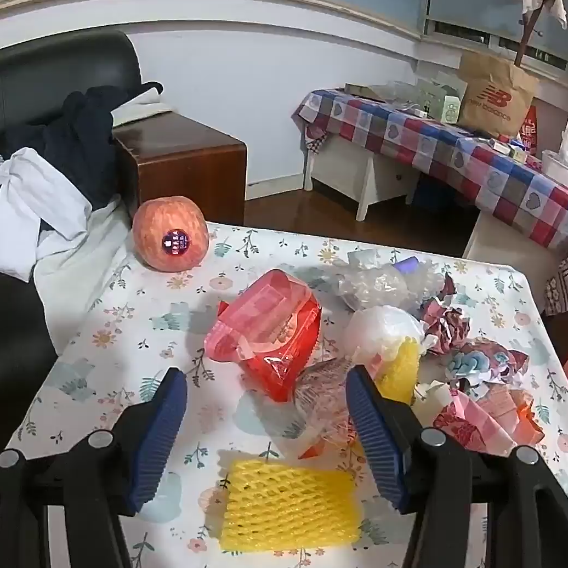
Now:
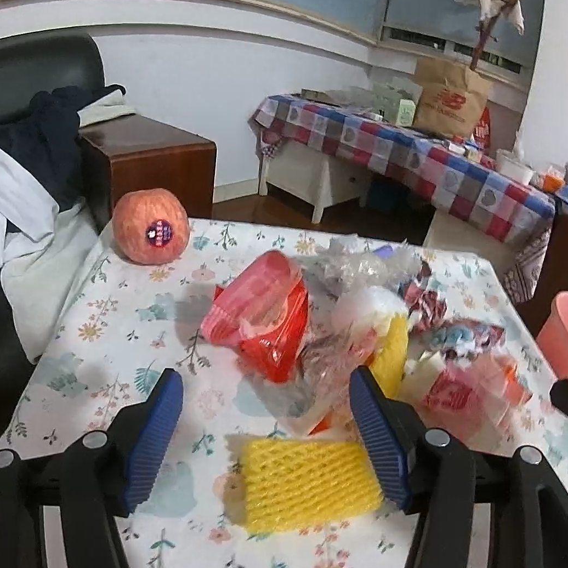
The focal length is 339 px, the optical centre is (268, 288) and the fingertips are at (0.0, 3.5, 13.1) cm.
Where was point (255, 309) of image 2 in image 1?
[260, 326]
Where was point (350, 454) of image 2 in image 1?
[336, 484]
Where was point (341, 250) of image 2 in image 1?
[357, 265]
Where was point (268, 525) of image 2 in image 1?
[241, 544]
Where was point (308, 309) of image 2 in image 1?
[320, 324]
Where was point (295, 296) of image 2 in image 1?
[307, 312]
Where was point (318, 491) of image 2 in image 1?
[297, 517]
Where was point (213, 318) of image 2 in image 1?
[217, 333]
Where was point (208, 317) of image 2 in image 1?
[212, 333]
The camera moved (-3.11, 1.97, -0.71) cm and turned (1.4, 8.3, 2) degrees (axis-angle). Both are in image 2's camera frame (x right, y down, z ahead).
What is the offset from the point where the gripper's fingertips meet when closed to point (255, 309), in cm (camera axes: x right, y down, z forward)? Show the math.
Same point in image 1: (260, 326)
Lens distortion: small
Without the rotation = (260, 326) rotated by (-1.4, -8.3, -2) degrees = (212, 336)
Parallax in x = 212 − 255 = -43 px
Pixels from centre = 212 − 268 = -56 px
Depth = (focal length × move right − pixels from centre × move ahead) / parallax = (339 × (-3.11) − (-56) × (-0.71)) / (-43) = (-1054.29 − 39.76) / (-43) = -1094.05 / (-43) = 25.4 cm
Right of the camera = (x − centre x) × depth / focal length = (255 − 268) × 25.4 / 339 = -1.0 cm
Down from the camera = (y − centre y) × depth / focal length = (309 − 288) × 25.4 / 339 = 1.6 cm
From the fingertips = (right, down, depth) − fingertips = (-1.0, 1.6, 25.4) − (0.0, 3.5, 13.1) = (-1.0, -1.9, 12.3) cm
Between the fingers? no
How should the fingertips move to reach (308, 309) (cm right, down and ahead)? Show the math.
Same point in image 1: (320, 324)
Lens distortion: small
Without the rotation = (320, 324) rotated by (-1.4, -8.3, -2) degrees = (272, 331)
Parallax in x = 272 − 308 = -36 px
Pixels from centre = 272 − 268 = 4 px
Depth = (focal length × move right − pixels from centre × move ahead) / parallax = (339 × (-3.11) − 4 × (-0.71)) / (-36) = (-1054.29 − (-2.84)) / (-36) = -1051.45 / (-36) = 29.2 cm
Right of the camera = (x − centre x) × depth / focal length = (308 − 268) × 29.2 / 339 = 3.4 cm
Down from the camera = (y − centre y) × depth / focal length = (309 − 288) × 29.2 / 339 = 1.8 cm
From the fingertips = (right, down, depth) − fingertips = (3.4, 1.8, 29.2) − (0.0, 3.5, 13.1) = (3.4, -1.7, 16.1) cm
Between the fingers? no
